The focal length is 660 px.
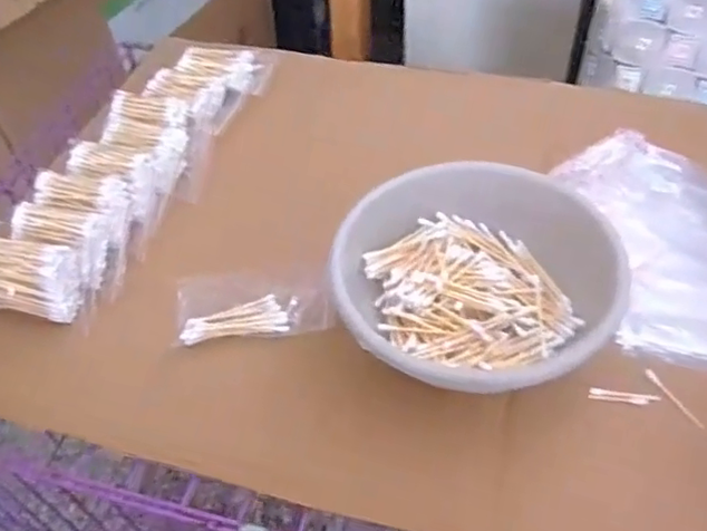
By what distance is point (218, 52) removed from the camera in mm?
711

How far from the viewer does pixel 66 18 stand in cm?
93.0

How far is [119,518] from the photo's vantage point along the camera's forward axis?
1003 millimetres

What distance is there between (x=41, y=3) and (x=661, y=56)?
805 millimetres

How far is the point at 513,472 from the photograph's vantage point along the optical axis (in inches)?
20.57

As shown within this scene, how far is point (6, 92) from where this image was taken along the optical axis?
0.904 meters

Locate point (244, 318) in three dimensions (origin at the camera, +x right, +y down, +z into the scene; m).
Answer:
(-0.080, 0.039, 0.490)

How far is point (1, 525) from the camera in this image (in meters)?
0.987

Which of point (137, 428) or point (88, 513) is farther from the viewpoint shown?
point (88, 513)

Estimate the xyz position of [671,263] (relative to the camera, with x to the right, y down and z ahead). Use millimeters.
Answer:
(239, -1, 497)

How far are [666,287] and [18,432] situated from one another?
3.231 ft

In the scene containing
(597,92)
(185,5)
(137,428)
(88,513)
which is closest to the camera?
(137,428)

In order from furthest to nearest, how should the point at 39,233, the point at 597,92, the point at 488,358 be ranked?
the point at 597,92, the point at 39,233, the point at 488,358

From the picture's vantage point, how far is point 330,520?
0.999m

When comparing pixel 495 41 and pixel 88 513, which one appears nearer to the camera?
pixel 88 513

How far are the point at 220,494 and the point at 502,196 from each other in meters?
0.719

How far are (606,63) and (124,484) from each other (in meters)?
0.927

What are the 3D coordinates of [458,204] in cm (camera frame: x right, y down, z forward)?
(8.2, -4.7, 51.3)

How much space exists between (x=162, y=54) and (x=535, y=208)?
50.8 cm

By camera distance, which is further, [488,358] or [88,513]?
[88,513]

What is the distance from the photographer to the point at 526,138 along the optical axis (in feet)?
2.379

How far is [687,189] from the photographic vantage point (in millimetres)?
547

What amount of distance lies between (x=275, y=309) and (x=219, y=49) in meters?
0.357
